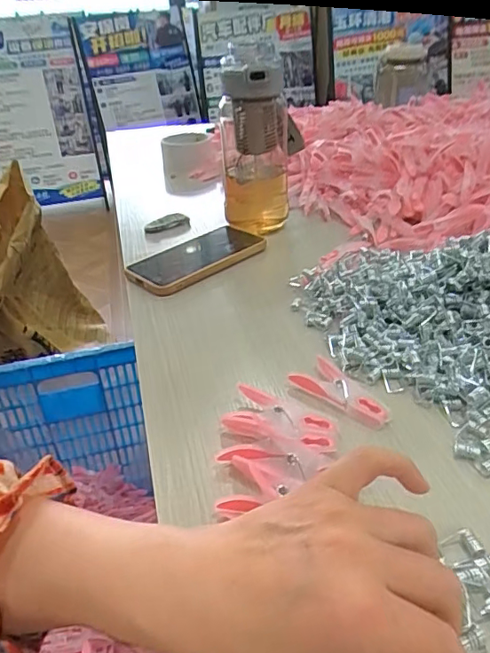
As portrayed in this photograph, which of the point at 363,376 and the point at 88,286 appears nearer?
the point at 363,376

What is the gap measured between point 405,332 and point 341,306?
6.5 cm

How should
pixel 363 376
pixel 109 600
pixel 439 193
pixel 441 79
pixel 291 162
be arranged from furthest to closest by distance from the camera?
1. pixel 441 79
2. pixel 291 162
3. pixel 439 193
4. pixel 363 376
5. pixel 109 600

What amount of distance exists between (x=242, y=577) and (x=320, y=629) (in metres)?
0.034

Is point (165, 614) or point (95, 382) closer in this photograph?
point (165, 614)

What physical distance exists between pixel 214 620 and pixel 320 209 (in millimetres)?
566

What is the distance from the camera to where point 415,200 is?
630 millimetres

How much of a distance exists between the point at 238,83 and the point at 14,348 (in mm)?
974

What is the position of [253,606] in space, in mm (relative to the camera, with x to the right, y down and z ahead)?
(3, 106, 196)

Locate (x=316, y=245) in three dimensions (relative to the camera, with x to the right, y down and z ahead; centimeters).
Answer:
(8.7, -9.8, 62.5)

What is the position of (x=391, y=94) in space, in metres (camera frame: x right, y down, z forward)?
(0.341, -0.543, 1.207)

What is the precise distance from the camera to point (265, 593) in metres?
0.196

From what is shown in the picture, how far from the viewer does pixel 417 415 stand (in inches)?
14.49

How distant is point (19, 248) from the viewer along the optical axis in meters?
1.125

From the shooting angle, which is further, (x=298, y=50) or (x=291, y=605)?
(x=298, y=50)

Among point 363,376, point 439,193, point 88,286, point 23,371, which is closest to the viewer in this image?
point 363,376

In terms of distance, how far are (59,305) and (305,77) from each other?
178.7cm

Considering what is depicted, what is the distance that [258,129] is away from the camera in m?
0.601

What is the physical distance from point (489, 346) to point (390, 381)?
0.254 feet

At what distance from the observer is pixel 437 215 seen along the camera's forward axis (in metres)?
0.604

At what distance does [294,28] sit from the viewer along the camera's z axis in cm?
253.3

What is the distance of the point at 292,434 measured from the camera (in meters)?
0.343

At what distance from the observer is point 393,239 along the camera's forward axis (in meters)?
0.597
